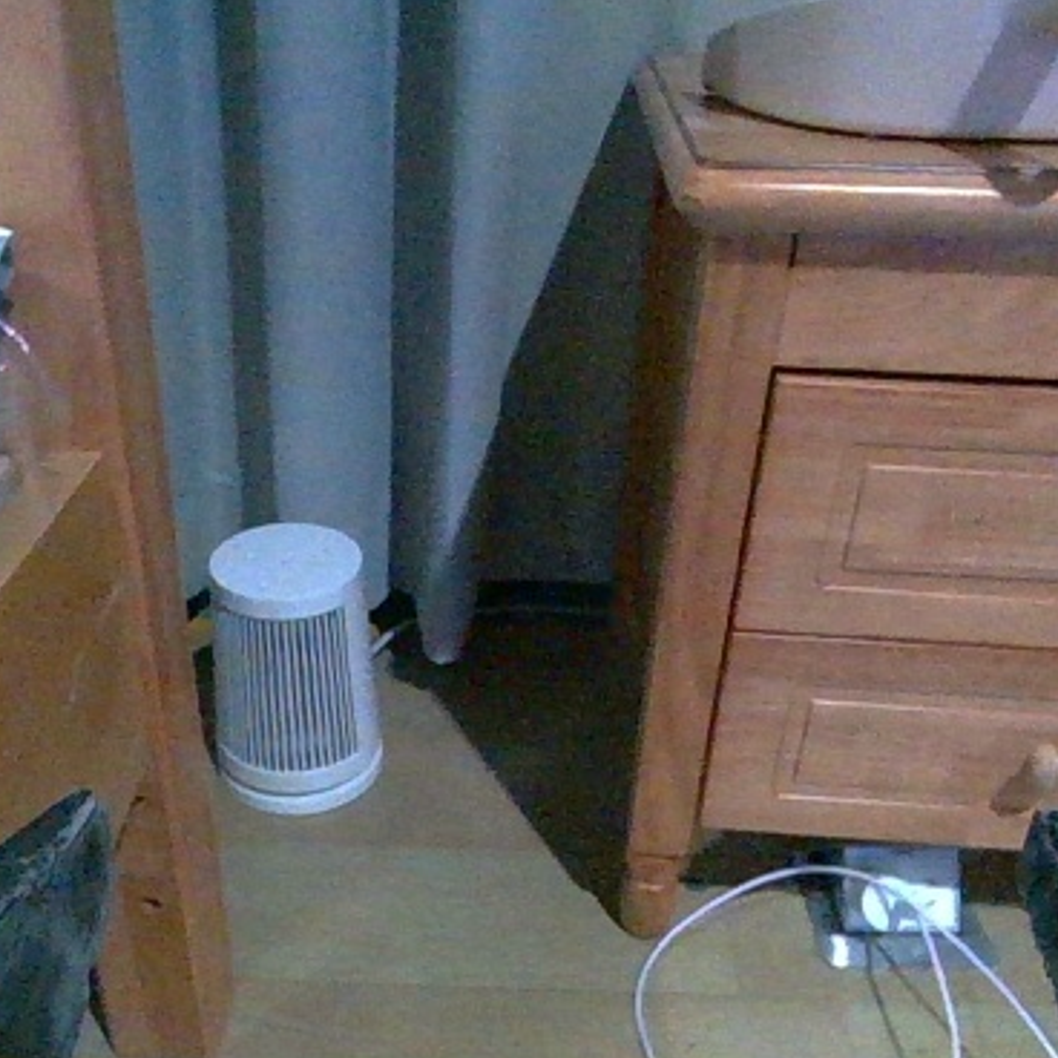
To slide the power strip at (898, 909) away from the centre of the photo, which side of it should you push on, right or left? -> left
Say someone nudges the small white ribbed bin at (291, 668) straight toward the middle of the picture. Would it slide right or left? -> right
